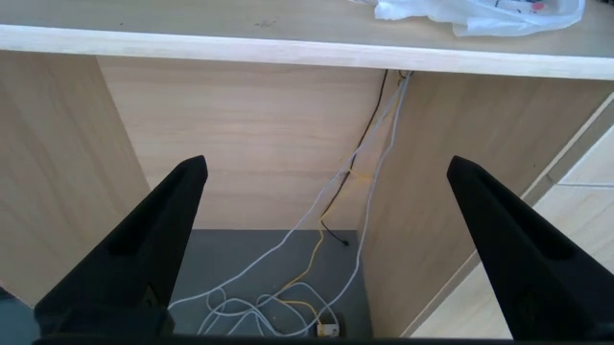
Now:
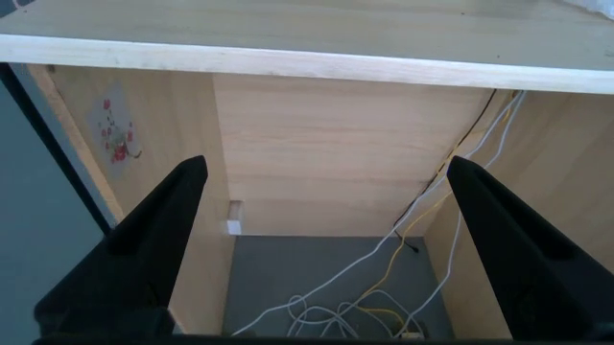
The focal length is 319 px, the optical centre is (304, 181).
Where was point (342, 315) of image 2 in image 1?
[259, 307]
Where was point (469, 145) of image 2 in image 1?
[374, 135]
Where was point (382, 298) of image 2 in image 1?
[303, 291]
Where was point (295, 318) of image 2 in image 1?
[212, 310]
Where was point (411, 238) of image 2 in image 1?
[339, 231]
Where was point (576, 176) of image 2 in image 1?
[438, 163]
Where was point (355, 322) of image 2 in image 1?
[272, 314]
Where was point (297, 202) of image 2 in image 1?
[219, 194]
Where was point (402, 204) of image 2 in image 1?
[326, 197]
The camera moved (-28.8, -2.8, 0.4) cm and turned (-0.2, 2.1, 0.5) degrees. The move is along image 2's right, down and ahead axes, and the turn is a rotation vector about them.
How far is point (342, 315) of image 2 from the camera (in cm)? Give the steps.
In image 1: (259, 307)
Lens distortion: small
With the camera's turn undone = (259, 307) rotated by (0.2, -2.1, -0.5) degrees = (248, 307)
Parallax in x = 248 - 342 = -94 px
Pixels from centre = 248 - 304 = -56 px
Depth = (focal length * move right - pixels from centre * move ahead) / parallax = (319 * (-28.8) - (-56) * 0.4) / (-94) = (-9187.2 - (-22.4)) / (-94) = -9164.8 / (-94) = 97.5 cm
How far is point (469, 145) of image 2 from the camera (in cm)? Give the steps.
In image 1: (374, 135)
Lens distortion: small
With the camera's turn undone = (374, 135) rotated by (0.2, -2.1, -0.5) degrees = (361, 134)
Parallax in x = 361 - 469 = -108 px
Pixels from centre = 361 - 304 = 57 px
Depth = (focal length * move right - pixels from centre * move ahead) / parallax = (319 * (-28.8) - 57 * 0.4) / (-108) = (-9187.2 - 22.8) / (-108) = -9210 / (-108) = 85.3 cm
